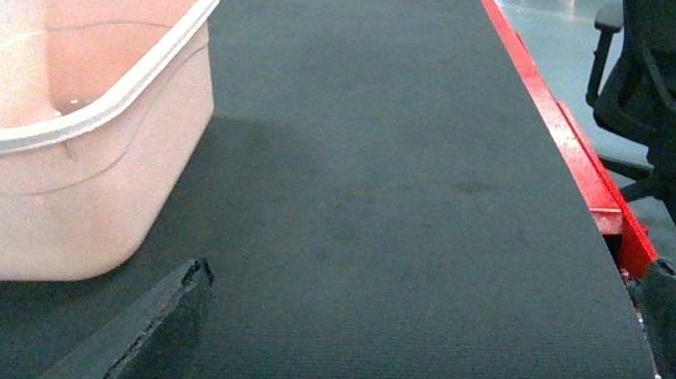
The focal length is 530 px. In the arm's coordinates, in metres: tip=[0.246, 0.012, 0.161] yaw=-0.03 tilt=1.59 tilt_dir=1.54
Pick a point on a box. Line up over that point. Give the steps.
Box: at (73, 130)
Spot straight below the gripper: below the picture
Offset right in the picture ≈ -0.179 m
Offset up in the picture ≈ 0.184 m
Picture right, in the arm's axes = (cos(yaw), sin(yaw)) = (cos(-0.03), sin(-0.03)) = (1.000, -0.030)
Picture up, in the arm's axes = (-sin(yaw), cos(yaw)) = (0.030, 1.000)
Move = offset right × picture right + offset up × picture up = -0.179 × (1.000, -0.030) + 0.184 × (0.030, 1.000) = (-0.173, 0.189) m
New position = tip + move = (0.246, 0.012) + (-0.173, 0.189) = (0.073, 0.201) m
Distance to move = √((-0.173)² + 0.189²) = 0.256 m
Lined up to begin with (within 0.02 m)? 0.256 ≥ 0.02, so no
